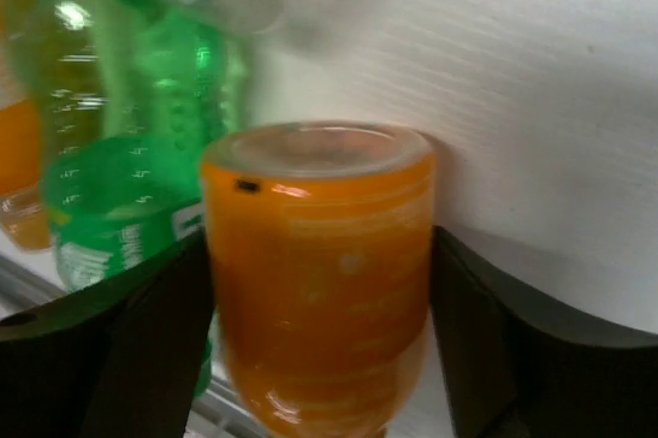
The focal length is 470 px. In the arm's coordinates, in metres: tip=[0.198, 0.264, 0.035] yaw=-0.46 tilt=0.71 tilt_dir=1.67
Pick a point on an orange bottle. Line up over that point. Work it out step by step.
Orange bottle: pixel (318, 274)
Where the gripper would land: (325, 237)
Error right in the image ≈ 0.016 m
Error up in the image ≈ 0.008 m, ignoring height (the point only appears below the landing spot because of the viewpoint)
Image right, in the arm's axes = (cos(yaw), sin(yaw)) = (cos(-0.46), sin(-0.46)) = (0.896, -0.444)
Image up, in the arm's axes = (-sin(yaw), cos(yaw)) = (0.444, 0.896)
Move = error right × image right + error up × image up = 0.016 × (0.896, -0.444) + 0.008 × (0.444, 0.896) = (0.018, 0.000) m
Target = tip + move = (0.198, 0.264) + (0.018, 0.000) = (0.216, 0.264) m
Length of the move = √(0.018² + 0.000²) = 0.018 m
Already lined up (within 0.02 m)? 0.018 < 0.02, so yes
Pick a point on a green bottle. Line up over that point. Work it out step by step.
Green bottle: pixel (130, 166)
Where the gripper would land: (325, 237)
Error right in the image ≈ -0.051 m
Error up in the image ≈ 0.024 m
Image right, in the arm's axes = (cos(yaw), sin(yaw)) = (cos(-0.46), sin(-0.46)) = (0.896, -0.444)
Image up, in the arm's axes = (-sin(yaw), cos(yaw)) = (0.444, 0.896)
Move = error right × image right + error up × image up = -0.051 × (0.896, -0.444) + 0.024 × (0.444, 0.896) = (-0.035, 0.044) m
Target = tip + move = (0.198, 0.264) + (-0.035, 0.044) = (0.163, 0.308) m
Length of the move = √((-0.035)² + 0.044²) = 0.056 m
Already lined up (within 0.02 m)? 0.056 ≥ 0.02, so no
